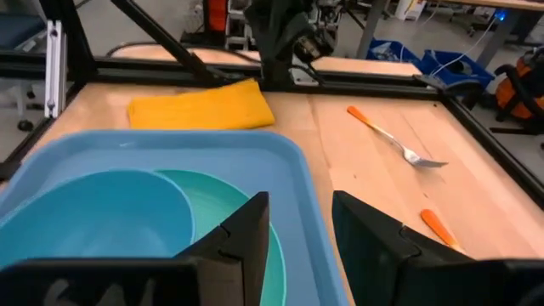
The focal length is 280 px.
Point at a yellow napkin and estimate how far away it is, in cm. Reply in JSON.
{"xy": [229, 106], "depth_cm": 48.3}
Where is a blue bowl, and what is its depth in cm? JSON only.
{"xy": [116, 213], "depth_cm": 26.1}
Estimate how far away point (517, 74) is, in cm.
213.0
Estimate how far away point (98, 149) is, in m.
0.385
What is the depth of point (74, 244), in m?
0.236
